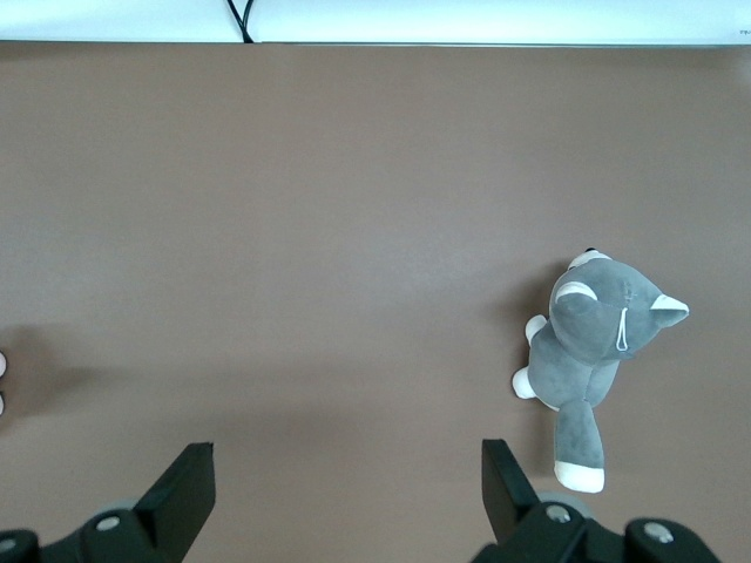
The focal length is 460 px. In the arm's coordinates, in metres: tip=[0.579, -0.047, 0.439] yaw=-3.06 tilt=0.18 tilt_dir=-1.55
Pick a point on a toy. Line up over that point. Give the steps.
Toy: pixel (608, 310)
Spot straight below the gripper: (363, 348)
Offset right in the image ~ 0.255 m
Offset up in the image ~ 0.047 m
Image right, in the arm's axes = (cos(yaw), sin(yaw)) = (cos(-3.06), sin(-3.06)) = (-0.997, -0.082)
Image up, in the arm's axes = (-sin(yaw), cos(yaw)) = (0.082, -0.997)
Move = offset right * image right + offset up * image up = 0.255 * (-0.997, -0.082) + 0.047 * (0.082, -0.997) = (-0.250, -0.068) m
Goal = tip + move = (0.579, -0.047) + (-0.250, -0.068) = (0.329, -0.115) m
Length of the move = sqrt((-0.250)**2 + (-0.068)**2) = 0.259 m
Lined up to begin with (within 0.02 m)? 0.259 >= 0.02, so no
